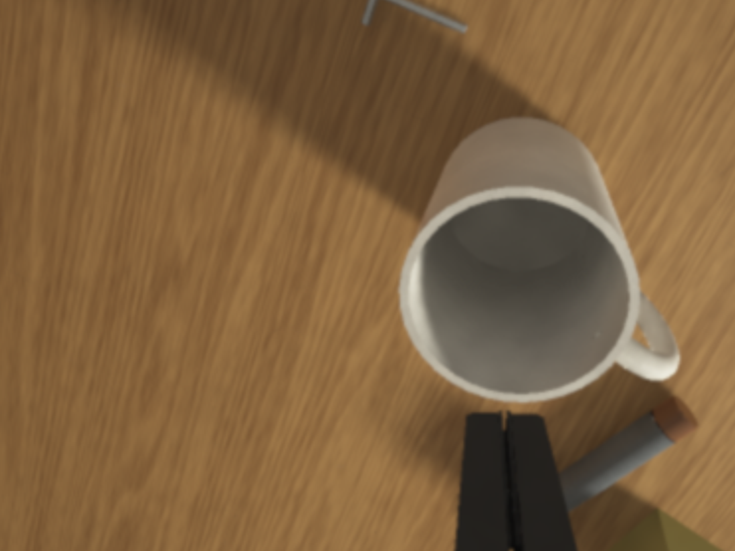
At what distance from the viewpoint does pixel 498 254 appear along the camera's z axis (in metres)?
0.300

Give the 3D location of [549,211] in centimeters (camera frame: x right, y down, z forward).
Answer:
(8.1, -2.9, 28.6)

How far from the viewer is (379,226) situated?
0.312 m

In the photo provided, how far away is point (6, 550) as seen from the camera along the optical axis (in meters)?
0.463

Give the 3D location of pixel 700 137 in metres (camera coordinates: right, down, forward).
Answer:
(0.140, -0.058, 0.263)

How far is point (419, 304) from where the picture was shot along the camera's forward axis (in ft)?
0.727

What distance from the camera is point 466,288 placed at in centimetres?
27.1

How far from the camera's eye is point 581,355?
216 mm

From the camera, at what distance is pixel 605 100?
26.5cm

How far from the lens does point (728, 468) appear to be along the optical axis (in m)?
0.325
